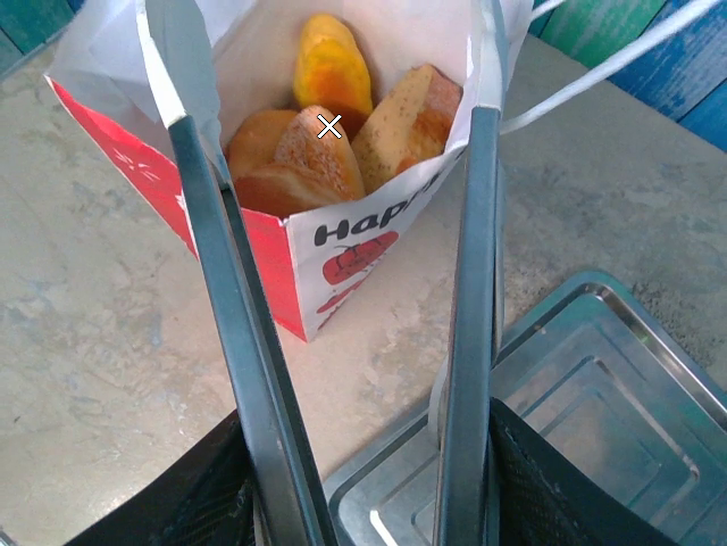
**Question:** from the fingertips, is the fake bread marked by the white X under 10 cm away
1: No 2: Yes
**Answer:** 1

